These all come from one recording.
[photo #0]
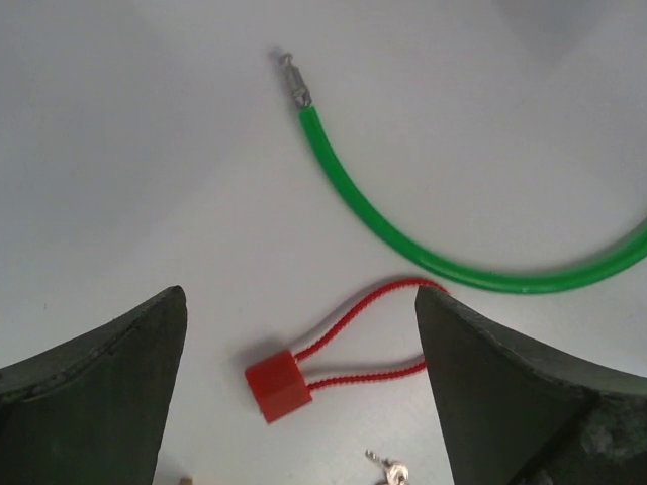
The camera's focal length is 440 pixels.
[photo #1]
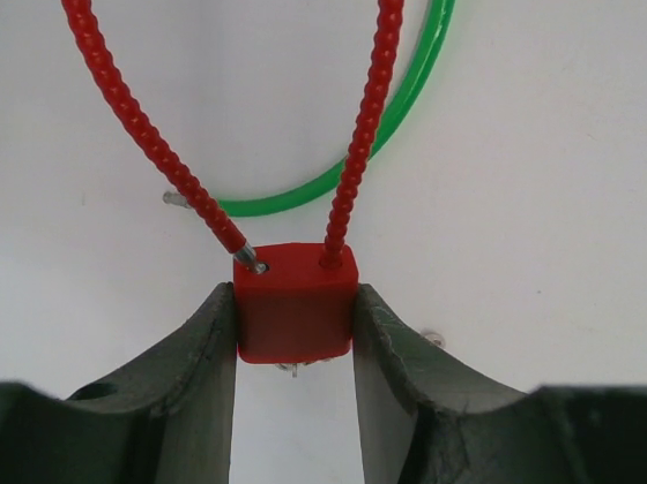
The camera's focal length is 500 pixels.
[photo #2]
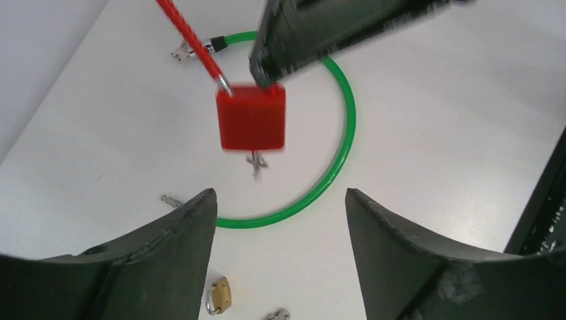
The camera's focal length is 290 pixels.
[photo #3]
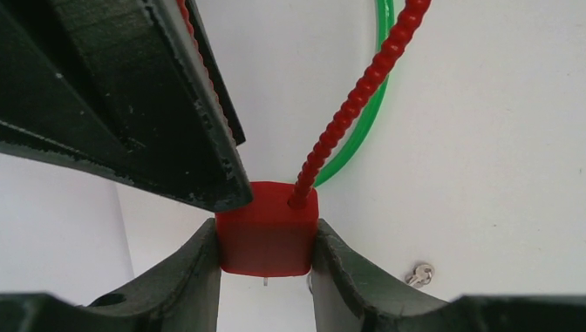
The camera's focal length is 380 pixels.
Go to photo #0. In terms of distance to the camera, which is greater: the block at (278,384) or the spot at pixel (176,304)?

The block at (278,384)

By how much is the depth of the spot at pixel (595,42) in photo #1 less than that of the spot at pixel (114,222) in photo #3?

40.0 centimeters

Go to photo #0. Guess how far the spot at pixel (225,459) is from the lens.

26.3 centimeters

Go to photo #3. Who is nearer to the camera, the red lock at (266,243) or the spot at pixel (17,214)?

The red lock at (266,243)

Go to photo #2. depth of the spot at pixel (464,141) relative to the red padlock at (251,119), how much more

22.3 centimeters

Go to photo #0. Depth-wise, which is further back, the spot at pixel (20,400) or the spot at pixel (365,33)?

The spot at pixel (365,33)

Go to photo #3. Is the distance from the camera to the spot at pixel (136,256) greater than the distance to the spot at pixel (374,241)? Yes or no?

Yes

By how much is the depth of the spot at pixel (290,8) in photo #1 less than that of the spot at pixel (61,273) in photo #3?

26.1 centimeters

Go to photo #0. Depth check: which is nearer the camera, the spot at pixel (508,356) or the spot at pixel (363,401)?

The spot at pixel (508,356)

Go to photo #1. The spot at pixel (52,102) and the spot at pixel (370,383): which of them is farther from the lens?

The spot at pixel (52,102)

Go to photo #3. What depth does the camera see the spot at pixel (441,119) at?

28.9 centimeters

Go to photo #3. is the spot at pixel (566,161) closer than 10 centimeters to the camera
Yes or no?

No

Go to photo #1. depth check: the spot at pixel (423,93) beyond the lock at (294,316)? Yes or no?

Yes

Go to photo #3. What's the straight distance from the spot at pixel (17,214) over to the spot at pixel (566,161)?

64.1 centimeters

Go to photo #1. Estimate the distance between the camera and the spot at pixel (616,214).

24.8 centimeters

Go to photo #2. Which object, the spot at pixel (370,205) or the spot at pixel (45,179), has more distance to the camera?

The spot at pixel (45,179)

